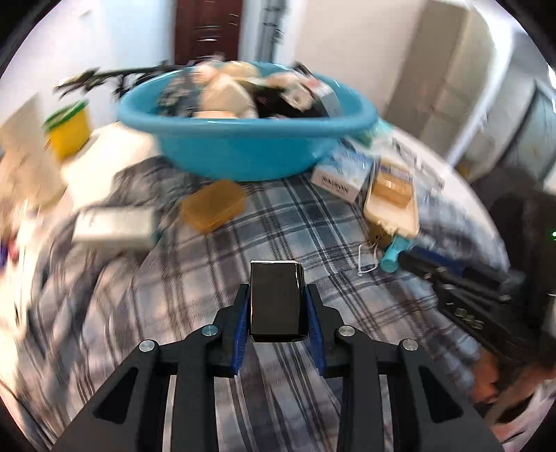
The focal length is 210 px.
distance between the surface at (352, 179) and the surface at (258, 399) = 23.1 centimetres
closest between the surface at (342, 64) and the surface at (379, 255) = The surface at (379, 255)
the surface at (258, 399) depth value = 11.8 centimetres
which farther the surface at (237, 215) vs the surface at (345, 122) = The surface at (237, 215)
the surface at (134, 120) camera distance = 13.2 centimetres
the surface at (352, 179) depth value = 22.7 centimetres
